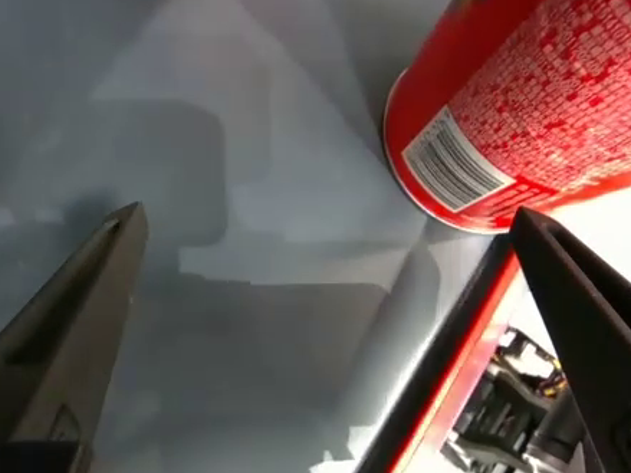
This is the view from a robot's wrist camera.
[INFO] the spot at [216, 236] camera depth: 14.9 centimeters
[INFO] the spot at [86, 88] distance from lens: 15.2 centimeters
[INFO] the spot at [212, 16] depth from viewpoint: 16.3 centimeters
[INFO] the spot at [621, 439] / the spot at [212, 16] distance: 16.4 centimeters
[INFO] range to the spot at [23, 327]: 8.2 centimeters
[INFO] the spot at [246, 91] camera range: 15.9 centimeters
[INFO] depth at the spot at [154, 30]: 15.9 centimeters
